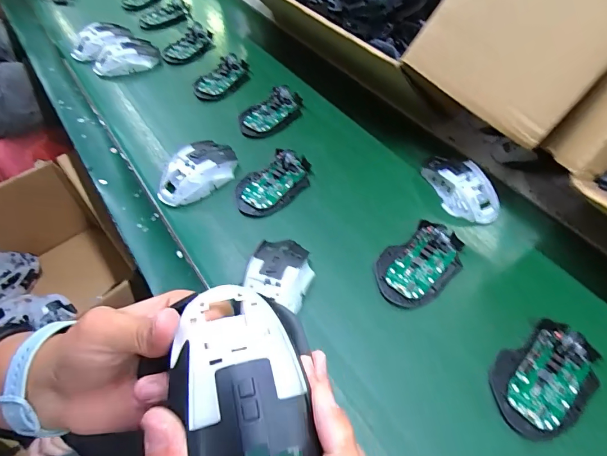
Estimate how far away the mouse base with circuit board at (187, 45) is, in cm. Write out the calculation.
Edges: (169, 64), (207, 29)
Actual span ≈ 9.8 cm
Span in the image = √((207 − 169)² + (64 − 29)²) = 52 px
Focal length ≈ 390 px
Depth = focal length × actual span / span in the image = 390 × 9.8 / 52 = 73.5 cm
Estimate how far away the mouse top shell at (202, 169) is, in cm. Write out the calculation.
Edges: (157, 197), (231, 147)
Actual span ≈ 11.7 cm
Span in the image = √((231 − 157)² + (197 − 147)²) = 89 px
Depth = focal length × actual span / span in the image = 390 × 11.7 / 89 = 51.3 cm
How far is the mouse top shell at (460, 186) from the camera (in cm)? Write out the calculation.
Edges: (440, 156), (483, 224)
Actual span ≈ 10.3 cm
Span in the image = √((483 − 440)² + (224 − 156)²) = 80 px
Depth = focal length × actual span / span in the image = 390 × 10.3 / 80 = 50.2 cm
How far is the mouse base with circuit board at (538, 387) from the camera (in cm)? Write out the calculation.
Edges: (503, 419), (589, 342)
Actual span ≈ 10.6 cm
Span in the image = √((589 − 503)² + (419 − 342)²) = 115 px
Depth = focal length × actual span / span in the image = 390 × 10.6 / 115 = 35.9 cm
